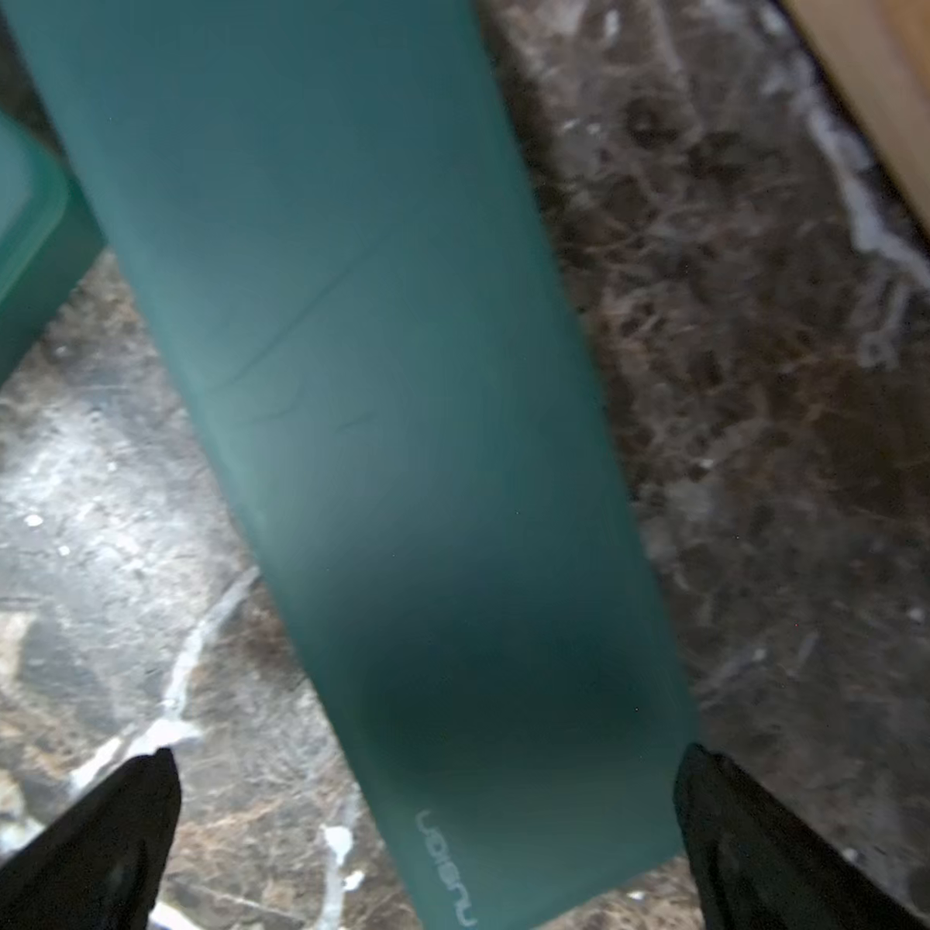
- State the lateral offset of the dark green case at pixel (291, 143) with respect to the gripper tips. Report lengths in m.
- 0.023 m left.
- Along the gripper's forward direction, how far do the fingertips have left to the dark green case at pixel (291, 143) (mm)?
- 40 mm.
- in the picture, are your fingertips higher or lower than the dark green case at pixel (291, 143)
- Lower.
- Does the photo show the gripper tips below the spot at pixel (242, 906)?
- No.
